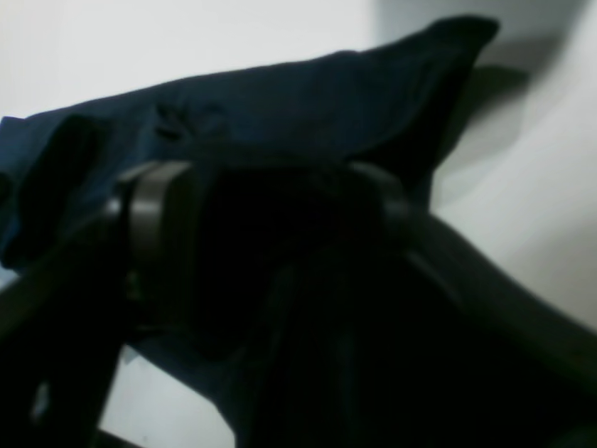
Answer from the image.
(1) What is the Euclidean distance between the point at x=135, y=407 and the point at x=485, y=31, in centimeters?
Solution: about 27.4cm
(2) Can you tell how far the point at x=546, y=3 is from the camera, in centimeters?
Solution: about 15.5cm
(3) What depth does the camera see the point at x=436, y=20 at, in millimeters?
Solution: about 171mm
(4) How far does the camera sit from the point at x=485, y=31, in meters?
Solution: about 0.161m
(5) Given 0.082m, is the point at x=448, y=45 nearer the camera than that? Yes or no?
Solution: no
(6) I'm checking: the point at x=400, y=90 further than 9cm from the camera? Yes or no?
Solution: yes
